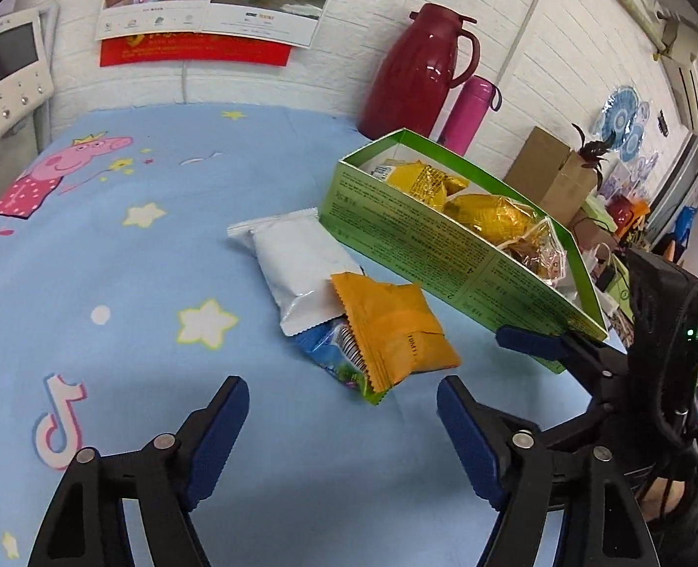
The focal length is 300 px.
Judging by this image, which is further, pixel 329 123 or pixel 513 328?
pixel 329 123

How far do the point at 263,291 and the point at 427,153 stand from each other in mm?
301

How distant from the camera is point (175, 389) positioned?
0.14m

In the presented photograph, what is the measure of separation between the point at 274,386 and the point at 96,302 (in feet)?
0.44

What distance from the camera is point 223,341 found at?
0.551ft

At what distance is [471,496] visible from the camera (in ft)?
0.47

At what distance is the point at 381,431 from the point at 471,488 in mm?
72

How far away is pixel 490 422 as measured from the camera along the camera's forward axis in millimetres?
81

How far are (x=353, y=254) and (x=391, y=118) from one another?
35.5 cm

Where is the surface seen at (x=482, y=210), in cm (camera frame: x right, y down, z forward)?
(11.5, -6.4, 23.9)

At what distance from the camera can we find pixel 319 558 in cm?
10.0

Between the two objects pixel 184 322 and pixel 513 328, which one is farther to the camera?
pixel 513 328

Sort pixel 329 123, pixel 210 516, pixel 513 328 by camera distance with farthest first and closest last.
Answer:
pixel 329 123, pixel 513 328, pixel 210 516

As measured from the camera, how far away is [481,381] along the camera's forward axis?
0.21 meters

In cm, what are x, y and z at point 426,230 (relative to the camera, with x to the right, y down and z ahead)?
(5.9, -4.0, 22.2)

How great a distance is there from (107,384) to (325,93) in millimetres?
593

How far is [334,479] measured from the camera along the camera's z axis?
0.13m

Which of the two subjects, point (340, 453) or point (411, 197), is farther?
point (411, 197)

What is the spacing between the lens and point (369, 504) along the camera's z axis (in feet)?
0.42

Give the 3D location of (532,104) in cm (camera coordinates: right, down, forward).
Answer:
(50.7, -50.4, 61.6)

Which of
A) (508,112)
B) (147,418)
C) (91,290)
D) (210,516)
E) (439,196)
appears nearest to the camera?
(210,516)

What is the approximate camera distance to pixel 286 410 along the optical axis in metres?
0.15

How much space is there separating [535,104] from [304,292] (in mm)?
870
